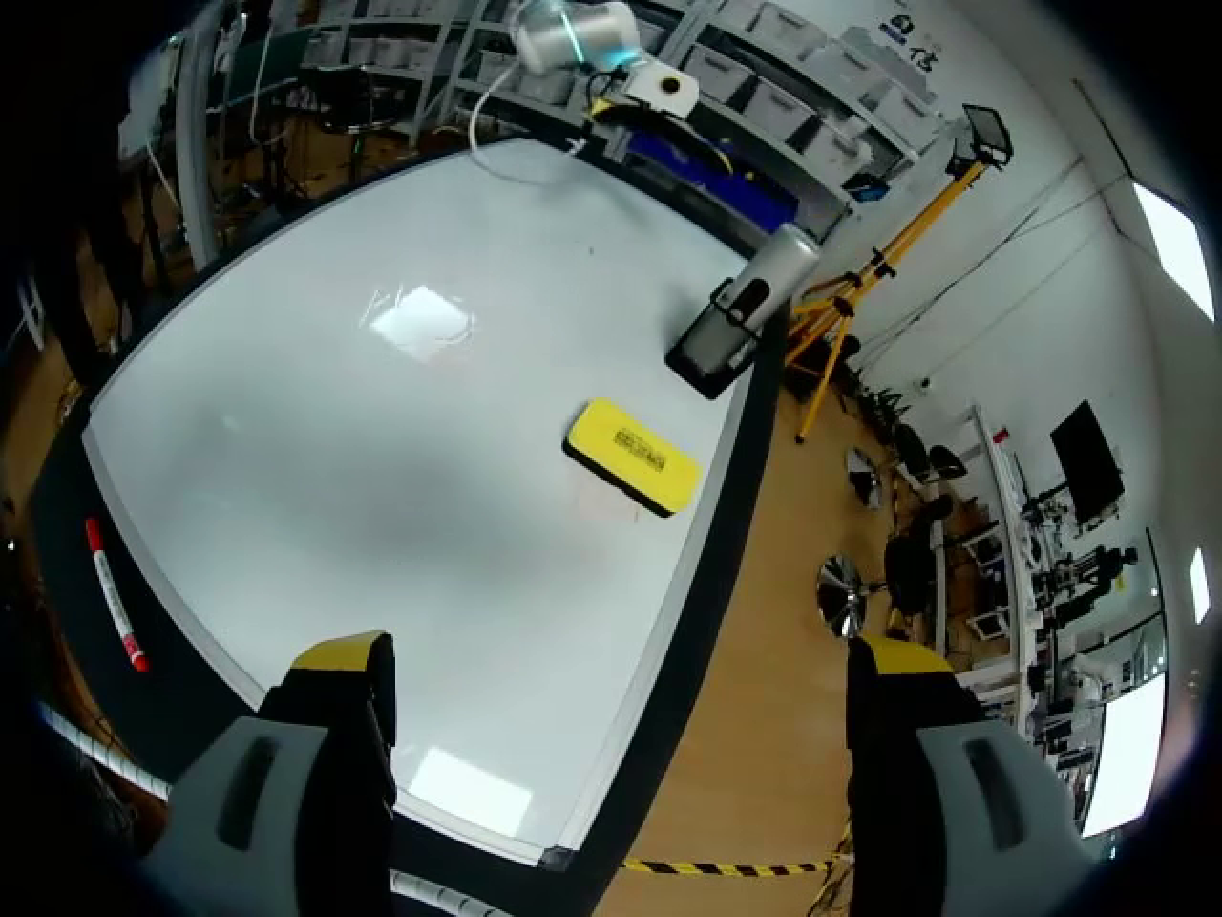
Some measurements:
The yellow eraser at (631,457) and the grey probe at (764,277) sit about 204 mm from each other.
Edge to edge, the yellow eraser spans 55 mm.
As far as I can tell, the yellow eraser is 316 mm from the camera.
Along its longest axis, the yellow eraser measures 115 mm.
